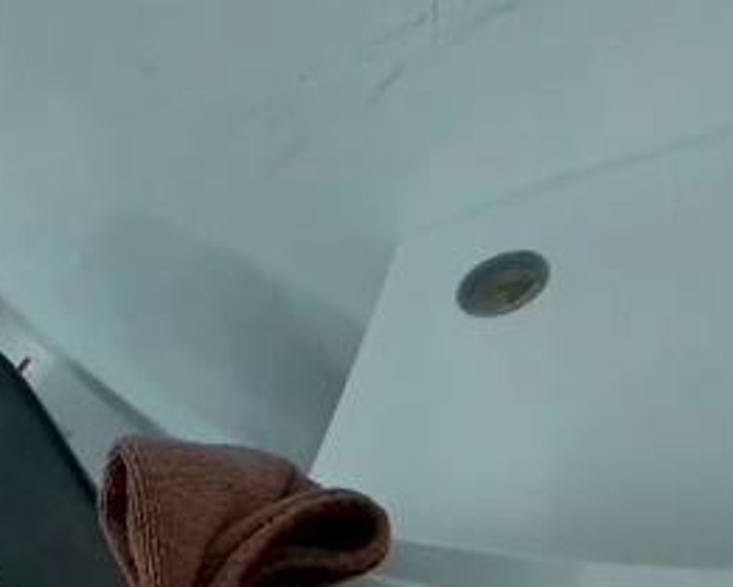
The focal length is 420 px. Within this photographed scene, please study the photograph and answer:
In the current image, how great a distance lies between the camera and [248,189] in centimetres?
47.5

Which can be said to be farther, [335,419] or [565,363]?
[335,419]

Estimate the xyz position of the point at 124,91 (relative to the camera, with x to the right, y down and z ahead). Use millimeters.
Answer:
(-239, -237, 412)

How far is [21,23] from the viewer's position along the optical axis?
36.1 centimetres

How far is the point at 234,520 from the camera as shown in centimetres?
8.8

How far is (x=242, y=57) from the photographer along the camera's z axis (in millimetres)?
378

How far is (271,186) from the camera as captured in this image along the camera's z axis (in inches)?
18.39

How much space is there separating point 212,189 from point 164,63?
0.15 m

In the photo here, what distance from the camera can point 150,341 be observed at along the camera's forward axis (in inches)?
29.30

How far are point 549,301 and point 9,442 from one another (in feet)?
1.83

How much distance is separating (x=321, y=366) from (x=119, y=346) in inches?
18.59

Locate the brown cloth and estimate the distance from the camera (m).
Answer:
(228, 532), 0.084 m

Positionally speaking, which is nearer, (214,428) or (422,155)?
(422,155)

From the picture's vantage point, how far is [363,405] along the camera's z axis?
0.31 m

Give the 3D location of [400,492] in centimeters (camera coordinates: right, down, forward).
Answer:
(2.5, 11.1, 23.6)

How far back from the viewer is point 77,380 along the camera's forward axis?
93.6cm

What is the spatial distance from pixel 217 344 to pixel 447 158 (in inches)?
18.39

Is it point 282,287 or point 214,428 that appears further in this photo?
point 214,428
